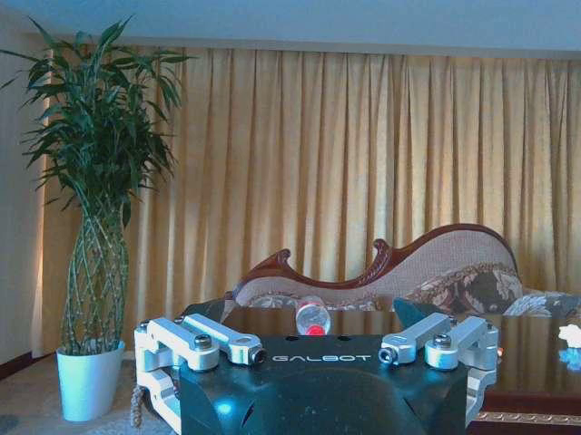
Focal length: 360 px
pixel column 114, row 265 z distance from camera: 1.96 m.
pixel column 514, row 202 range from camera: 2.66 m.
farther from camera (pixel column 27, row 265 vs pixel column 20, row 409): Pixel column 27, row 265.
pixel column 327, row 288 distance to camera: 2.07 m.
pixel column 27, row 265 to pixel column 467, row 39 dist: 3.38 m.
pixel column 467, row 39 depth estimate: 2.32 m.
